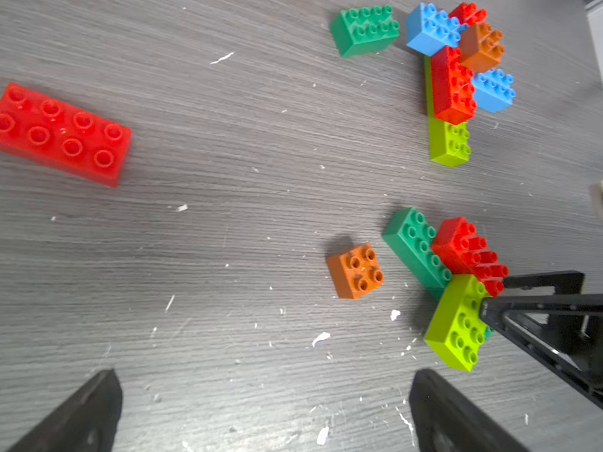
Aligning the TCP with the lime green brick at (455, 332) requires a shift to the right.
The depth of the lime green brick at (455, 332) is 230 mm.
In the photo, the orange square brick at (356, 273) is found to the right of the gripper.
